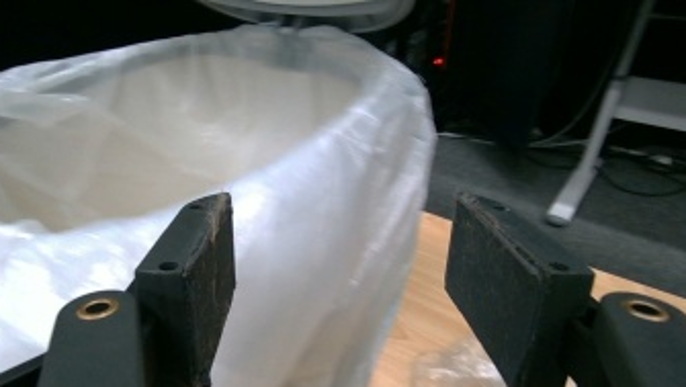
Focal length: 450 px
[INFO] closer one (the point at (x=29, y=68), the translucent bag at (x=304, y=213)): the translucent bag at (x=304, y=213)
[INFO] the point at (x=623, y=185)-the point at (x=295, y=175) closer to camera: the point at (x=295, y=175)
[INFO] distance between the point at (x=29, y=68) and the translucent bag at (x=304, y=213): 208 mm
[INFO] distance from camera to the point at (x=152, y=168): 300 mm
